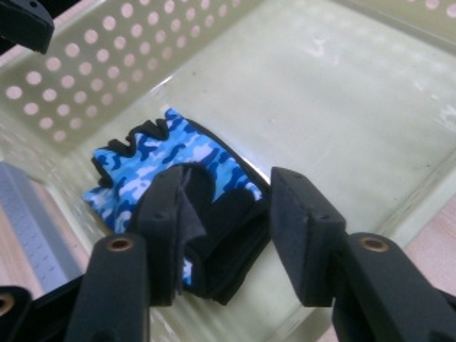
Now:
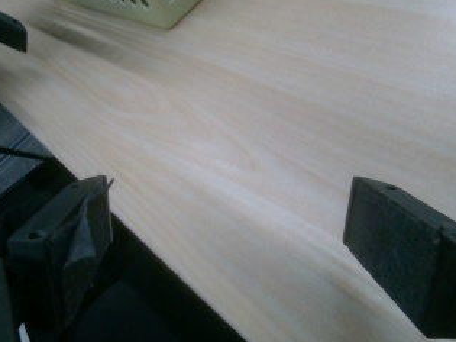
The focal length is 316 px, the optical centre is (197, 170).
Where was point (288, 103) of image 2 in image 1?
out of view
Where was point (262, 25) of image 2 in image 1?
out of view
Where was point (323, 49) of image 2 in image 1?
out of view
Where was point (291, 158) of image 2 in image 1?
out of view
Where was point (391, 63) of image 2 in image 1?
out of view
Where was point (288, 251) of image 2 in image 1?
out of view
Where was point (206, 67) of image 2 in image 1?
out of view
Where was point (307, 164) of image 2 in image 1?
out of view
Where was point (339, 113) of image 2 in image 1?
out of view
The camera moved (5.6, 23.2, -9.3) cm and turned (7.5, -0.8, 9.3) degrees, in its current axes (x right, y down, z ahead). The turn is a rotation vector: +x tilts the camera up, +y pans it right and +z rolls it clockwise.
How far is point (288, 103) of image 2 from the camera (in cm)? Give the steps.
In image 1: out of view, so can't triangulate
Depth by eye: about 17.1 cm
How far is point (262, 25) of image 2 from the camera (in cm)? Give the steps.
In image 1: out of view, so can't triangulate
Depth by eye: about 21.1 cm
